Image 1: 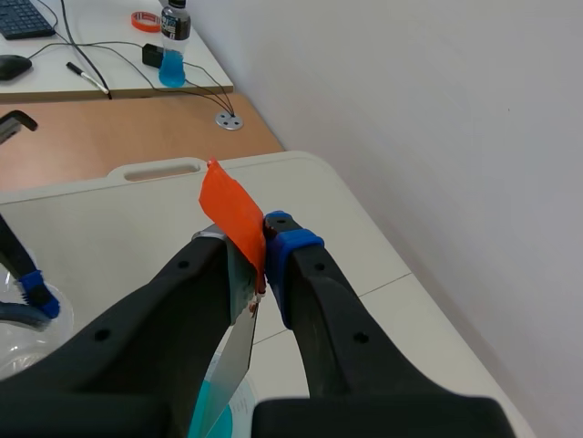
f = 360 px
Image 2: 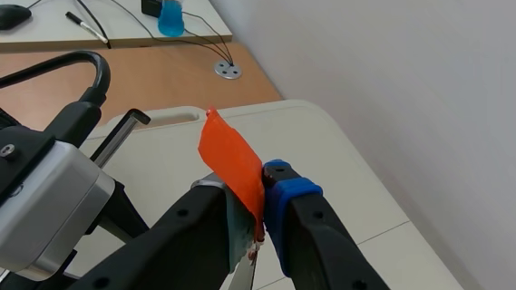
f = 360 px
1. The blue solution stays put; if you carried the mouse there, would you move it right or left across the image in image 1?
Right.
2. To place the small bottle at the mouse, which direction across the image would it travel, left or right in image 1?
Left.
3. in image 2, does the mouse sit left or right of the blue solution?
Left.
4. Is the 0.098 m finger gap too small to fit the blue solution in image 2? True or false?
False.
